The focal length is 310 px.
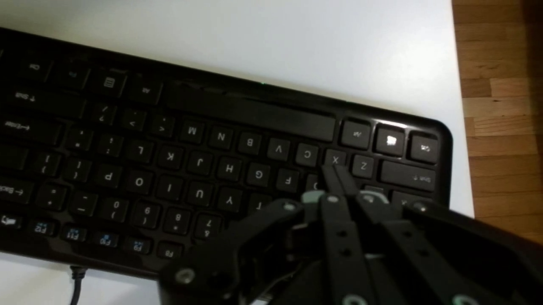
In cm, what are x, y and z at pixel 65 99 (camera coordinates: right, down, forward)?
(-13.2, -3.5, 19.7)

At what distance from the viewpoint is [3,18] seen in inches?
8.56

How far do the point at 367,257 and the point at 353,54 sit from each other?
173 millimetres

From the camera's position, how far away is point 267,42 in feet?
0.750

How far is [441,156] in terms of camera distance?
0.210 meters

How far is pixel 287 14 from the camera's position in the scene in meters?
0.232

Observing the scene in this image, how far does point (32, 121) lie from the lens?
19.3 centimetres

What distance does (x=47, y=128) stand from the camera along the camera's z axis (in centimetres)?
19.4

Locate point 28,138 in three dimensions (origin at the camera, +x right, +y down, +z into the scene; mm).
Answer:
(-151, -9, 192)

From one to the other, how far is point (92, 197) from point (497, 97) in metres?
1.169

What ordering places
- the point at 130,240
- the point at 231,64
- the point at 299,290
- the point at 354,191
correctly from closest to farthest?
the point at 299,290, the point at 354,191, the point at 130,240, the point at 231,64

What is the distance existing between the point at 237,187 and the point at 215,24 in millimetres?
122

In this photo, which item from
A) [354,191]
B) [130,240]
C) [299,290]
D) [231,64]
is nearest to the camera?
[299,290]

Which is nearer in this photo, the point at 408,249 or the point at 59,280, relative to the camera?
the point at 408,249

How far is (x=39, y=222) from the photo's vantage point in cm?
18.4

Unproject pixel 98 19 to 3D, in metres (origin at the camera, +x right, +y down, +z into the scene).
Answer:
(-0.125, -0.096, 0.222)

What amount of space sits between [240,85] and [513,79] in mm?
1139

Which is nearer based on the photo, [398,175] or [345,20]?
[398,175]

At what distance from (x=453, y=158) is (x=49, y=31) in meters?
0.300

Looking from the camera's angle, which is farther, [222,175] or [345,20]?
[345,20]

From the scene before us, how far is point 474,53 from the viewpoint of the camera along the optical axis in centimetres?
100.6

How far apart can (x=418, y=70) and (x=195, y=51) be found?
0.541 ft

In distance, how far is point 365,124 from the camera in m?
0.209
